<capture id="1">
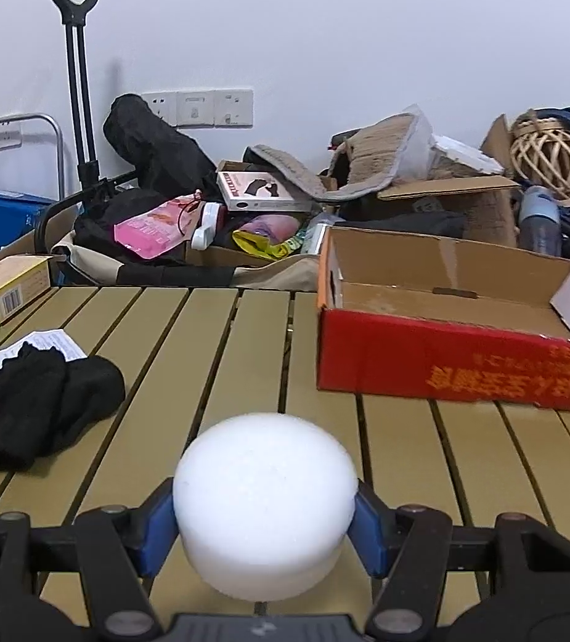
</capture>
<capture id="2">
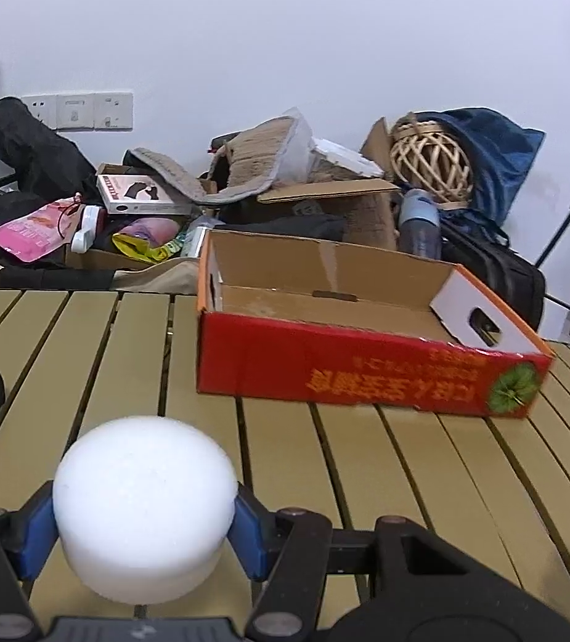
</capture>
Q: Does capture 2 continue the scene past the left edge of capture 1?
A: no
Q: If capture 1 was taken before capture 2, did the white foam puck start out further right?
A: yes
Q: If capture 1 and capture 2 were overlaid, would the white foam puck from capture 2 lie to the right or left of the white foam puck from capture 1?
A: left
